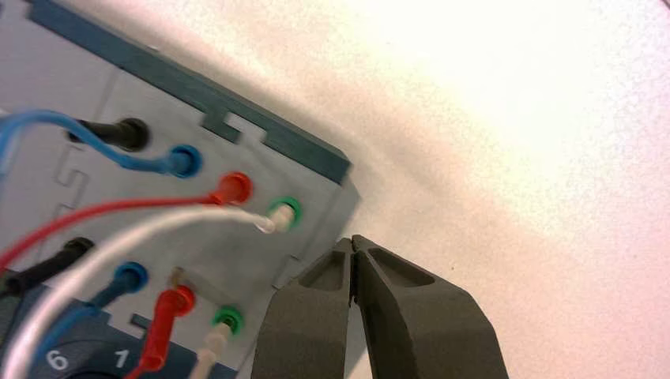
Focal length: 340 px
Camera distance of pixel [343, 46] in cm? 20.8 cm
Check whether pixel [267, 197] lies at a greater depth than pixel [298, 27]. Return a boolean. false
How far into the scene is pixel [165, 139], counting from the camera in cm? 15.8 cm
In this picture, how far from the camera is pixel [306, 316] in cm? 7.4 cm
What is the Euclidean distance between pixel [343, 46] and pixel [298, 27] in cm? 3.0 cm
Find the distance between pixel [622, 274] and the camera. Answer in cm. 23.7 cm
